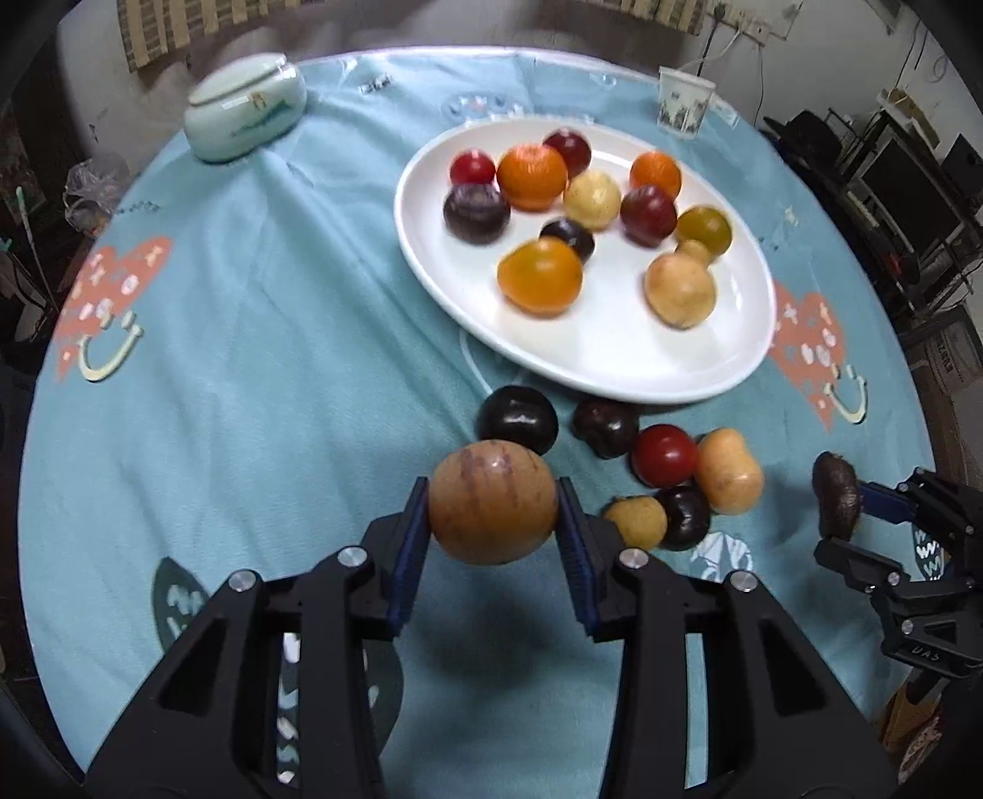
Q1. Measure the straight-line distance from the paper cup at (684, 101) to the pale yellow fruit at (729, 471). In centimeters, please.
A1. About 42 centimeters

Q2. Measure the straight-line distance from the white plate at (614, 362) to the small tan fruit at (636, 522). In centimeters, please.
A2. About 8 centimeters

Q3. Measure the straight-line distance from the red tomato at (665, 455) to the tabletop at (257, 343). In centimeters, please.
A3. About 22 centimeters

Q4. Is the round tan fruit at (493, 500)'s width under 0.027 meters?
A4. No

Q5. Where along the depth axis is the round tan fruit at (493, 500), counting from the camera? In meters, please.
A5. About 0.10 meters

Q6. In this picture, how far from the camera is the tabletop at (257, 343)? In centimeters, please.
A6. About 18 centimeters

